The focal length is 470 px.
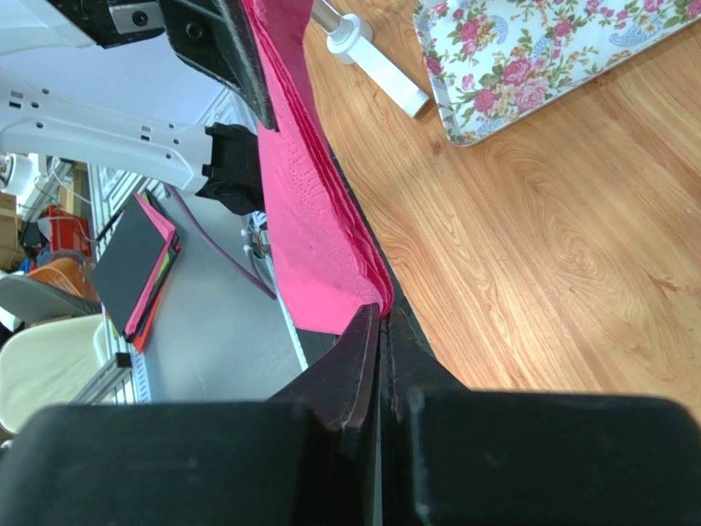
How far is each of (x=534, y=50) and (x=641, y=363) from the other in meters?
0.307

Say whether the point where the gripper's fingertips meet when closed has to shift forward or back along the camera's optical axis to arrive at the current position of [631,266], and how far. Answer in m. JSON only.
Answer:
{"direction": "forward", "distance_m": 0.213}

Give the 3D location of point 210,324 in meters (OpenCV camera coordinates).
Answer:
(-0.211, 0.093, 0.728)

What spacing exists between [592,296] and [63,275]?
269.1 centimetres

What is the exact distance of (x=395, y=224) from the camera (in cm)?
53.1

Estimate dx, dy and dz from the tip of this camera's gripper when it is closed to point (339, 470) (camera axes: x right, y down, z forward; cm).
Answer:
(-1.0, 0.5, -9.9)

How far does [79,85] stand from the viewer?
2.407ft

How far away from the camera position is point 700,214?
1.107 feet

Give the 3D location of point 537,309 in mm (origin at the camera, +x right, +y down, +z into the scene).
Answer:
(166, 41, 408)

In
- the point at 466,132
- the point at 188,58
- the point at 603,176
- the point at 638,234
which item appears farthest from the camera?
the point at 466,132

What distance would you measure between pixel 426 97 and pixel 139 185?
0.700 m

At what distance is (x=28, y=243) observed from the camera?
3240 mm

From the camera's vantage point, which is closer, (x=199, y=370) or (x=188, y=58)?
(x=188, y=58)

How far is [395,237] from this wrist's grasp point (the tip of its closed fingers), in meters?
0.384

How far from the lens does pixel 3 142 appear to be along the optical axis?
0.434 meters

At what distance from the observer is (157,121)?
495mm

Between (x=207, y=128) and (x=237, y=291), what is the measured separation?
10.02 inches

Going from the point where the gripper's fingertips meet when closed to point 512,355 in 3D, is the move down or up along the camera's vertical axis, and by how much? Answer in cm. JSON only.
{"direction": "down", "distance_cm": 6.6}

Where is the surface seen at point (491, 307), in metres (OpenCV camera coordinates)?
(0.133, 0.042, 0.437)

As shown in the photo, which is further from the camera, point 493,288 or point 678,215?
point 493,288

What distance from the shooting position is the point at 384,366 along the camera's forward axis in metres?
0.098

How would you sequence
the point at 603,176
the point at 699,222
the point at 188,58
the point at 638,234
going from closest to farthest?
the point at 188,58 < the point at 699,222 < the point at 638,234 < the point at 603,176

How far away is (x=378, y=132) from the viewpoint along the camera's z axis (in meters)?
0.576

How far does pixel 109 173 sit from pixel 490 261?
38.61 inches

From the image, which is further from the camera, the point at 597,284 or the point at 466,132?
the point at 466,132

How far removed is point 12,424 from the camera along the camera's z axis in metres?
1.300

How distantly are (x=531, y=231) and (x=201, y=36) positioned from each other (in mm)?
331
